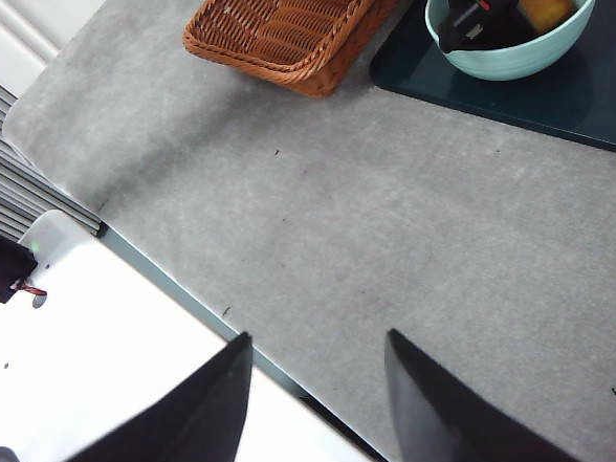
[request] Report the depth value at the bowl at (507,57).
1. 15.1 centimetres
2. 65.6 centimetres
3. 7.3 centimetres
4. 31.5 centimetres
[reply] 4
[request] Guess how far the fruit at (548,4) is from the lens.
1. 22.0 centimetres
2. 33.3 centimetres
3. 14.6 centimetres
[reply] 2
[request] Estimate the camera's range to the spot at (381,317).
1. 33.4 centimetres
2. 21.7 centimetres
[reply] 1
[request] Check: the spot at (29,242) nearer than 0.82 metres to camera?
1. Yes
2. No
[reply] 1
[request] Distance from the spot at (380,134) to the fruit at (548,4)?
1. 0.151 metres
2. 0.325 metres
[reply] 1
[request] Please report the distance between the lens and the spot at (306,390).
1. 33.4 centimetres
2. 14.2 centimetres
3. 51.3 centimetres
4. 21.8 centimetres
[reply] 1
